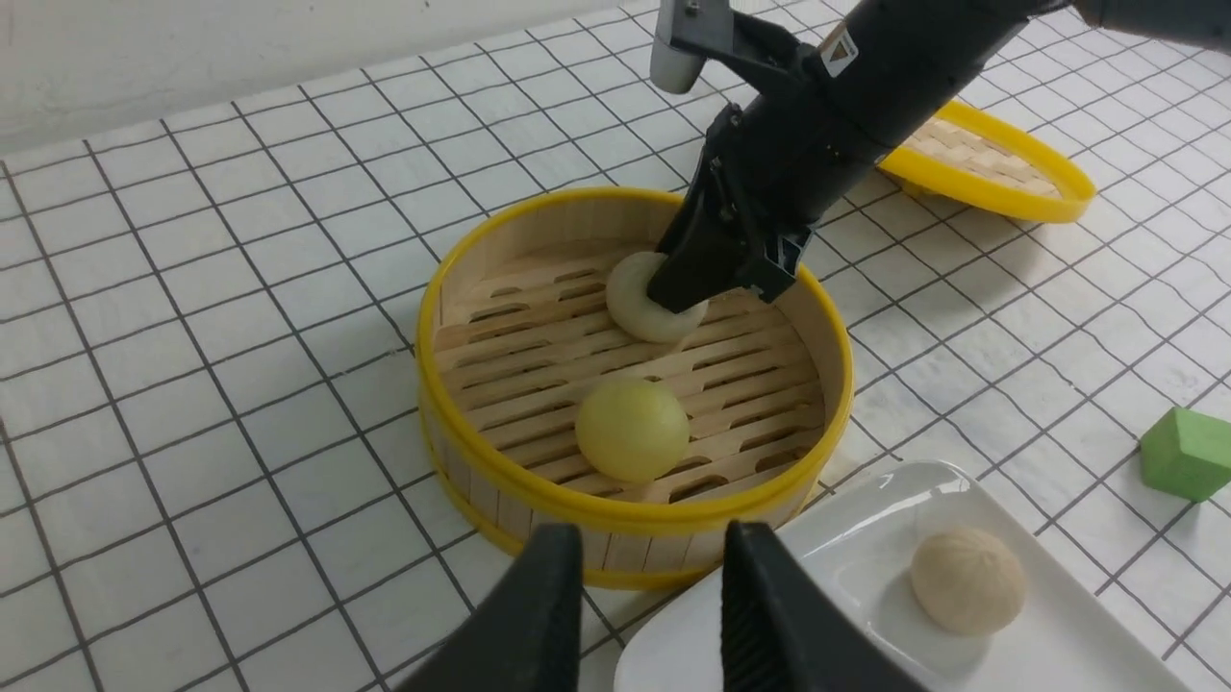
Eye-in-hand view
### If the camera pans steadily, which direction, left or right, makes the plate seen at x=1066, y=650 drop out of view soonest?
Left.

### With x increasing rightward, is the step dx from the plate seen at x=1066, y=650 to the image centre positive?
No.

